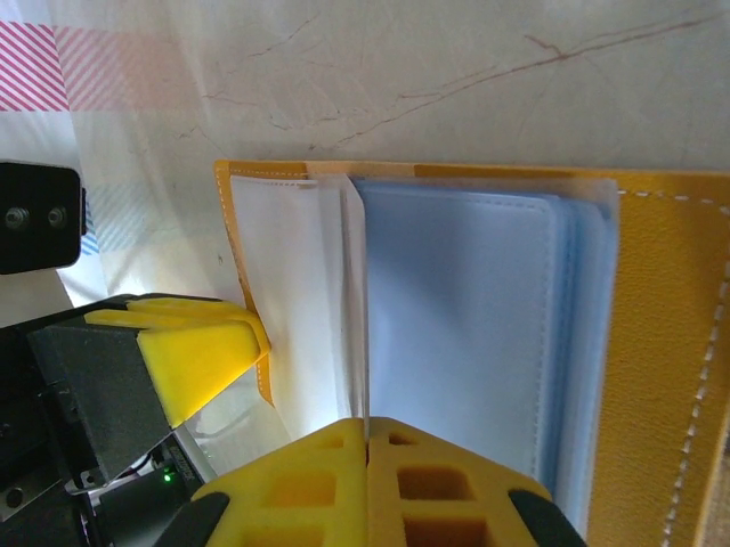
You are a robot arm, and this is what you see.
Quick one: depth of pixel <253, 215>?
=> 155 mm.
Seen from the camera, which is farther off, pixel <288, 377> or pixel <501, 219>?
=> Pixel <288, 377>.
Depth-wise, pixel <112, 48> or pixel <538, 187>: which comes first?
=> Pixel <538, 187>.
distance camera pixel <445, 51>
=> 89 mm.
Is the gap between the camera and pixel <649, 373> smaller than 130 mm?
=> Yes.
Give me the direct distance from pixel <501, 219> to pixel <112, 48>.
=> 301 mm.
